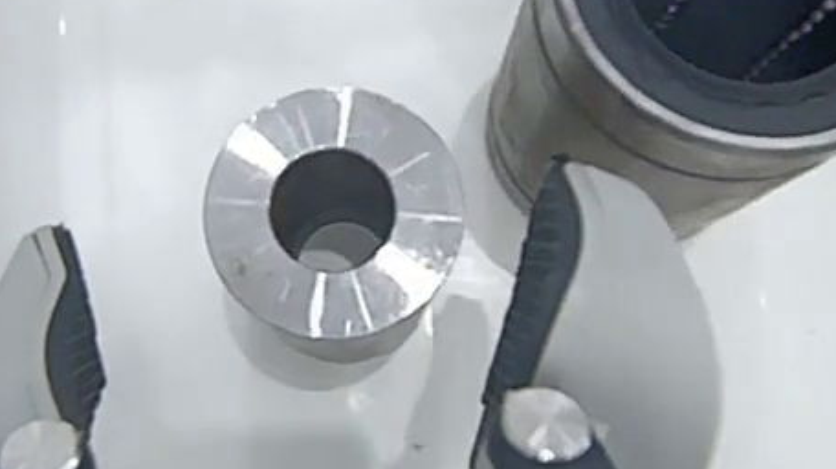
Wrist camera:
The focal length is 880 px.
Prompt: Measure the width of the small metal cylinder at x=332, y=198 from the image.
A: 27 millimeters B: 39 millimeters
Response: B

